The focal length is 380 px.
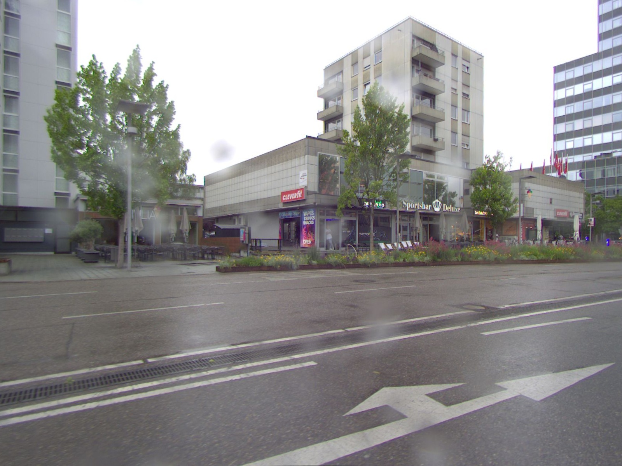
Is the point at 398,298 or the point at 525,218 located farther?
the point at 525,218

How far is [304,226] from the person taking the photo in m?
28.3

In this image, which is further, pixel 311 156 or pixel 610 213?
pixel 610 213

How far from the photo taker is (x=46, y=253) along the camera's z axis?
2710 centimetres

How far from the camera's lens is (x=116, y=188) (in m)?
16.7

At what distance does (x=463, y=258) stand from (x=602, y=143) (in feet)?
248

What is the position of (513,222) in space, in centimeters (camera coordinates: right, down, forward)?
(2104, -101, 3938)

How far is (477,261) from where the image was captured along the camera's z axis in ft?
64.2

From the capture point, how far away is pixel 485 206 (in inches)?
1336

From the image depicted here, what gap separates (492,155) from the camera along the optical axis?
3401 centimetres

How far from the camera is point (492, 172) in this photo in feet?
109

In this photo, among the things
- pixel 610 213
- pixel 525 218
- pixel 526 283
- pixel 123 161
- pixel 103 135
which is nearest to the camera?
pixel 526 283

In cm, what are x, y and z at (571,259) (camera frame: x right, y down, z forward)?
(1512, 148, 2201)

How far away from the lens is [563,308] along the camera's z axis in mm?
7626

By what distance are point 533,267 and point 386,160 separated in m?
12.4

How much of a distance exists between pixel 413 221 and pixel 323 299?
830 inches

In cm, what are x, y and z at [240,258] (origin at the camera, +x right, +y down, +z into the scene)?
(-281, 98, 1520)

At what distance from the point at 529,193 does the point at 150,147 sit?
3676 centimetres

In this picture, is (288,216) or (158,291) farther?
(288,216)

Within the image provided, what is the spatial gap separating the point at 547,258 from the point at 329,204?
1427 cm

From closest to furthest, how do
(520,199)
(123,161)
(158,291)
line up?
(158,291) → (123,161) → (520,199)

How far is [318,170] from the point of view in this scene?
3105 cm

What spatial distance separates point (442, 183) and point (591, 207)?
145ft
